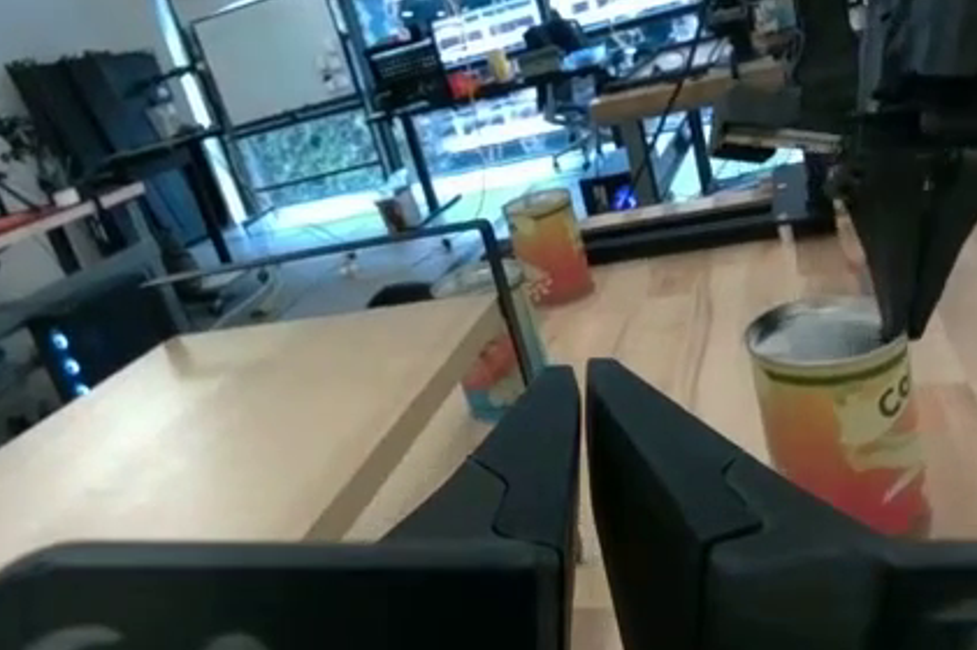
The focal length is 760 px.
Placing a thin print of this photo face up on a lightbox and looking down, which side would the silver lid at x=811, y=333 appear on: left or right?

Right.

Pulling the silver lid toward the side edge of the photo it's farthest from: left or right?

Left.

